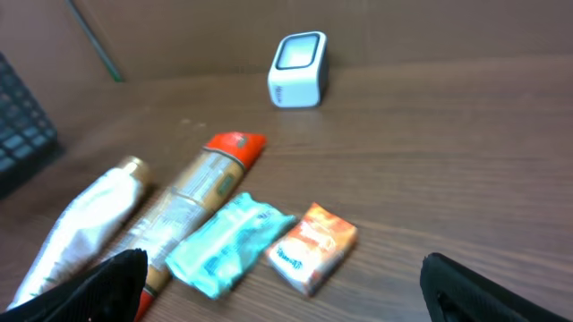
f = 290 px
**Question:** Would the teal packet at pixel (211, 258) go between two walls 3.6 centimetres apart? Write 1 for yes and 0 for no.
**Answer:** 0

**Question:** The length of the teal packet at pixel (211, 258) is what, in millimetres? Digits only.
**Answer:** 111

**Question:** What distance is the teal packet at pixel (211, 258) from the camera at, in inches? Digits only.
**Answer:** 10.6

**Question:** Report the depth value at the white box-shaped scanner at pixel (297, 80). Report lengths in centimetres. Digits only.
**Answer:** 47.8

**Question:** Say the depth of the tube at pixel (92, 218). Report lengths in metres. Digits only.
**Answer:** 0.353

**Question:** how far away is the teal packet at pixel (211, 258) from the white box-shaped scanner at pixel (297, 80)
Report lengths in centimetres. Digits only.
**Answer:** 31.8

